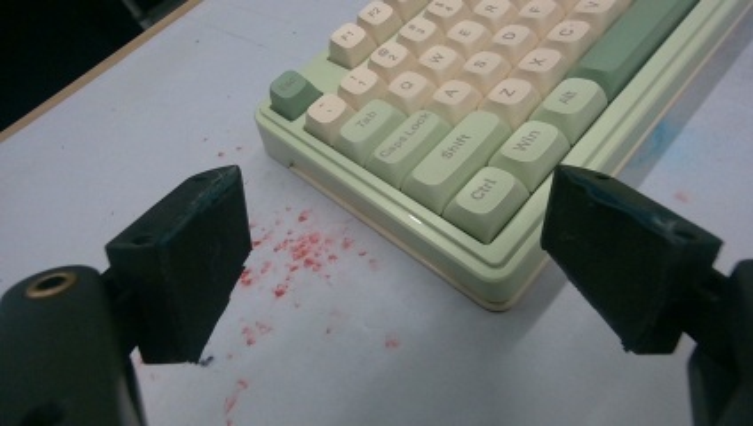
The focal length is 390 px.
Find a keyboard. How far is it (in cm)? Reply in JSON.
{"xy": [453, 94], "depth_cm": 14.5}
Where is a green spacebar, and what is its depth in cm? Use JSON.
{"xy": [610, 64], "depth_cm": 13.4}
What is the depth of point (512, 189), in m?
0.118
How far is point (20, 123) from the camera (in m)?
0.355
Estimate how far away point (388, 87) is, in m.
0.157
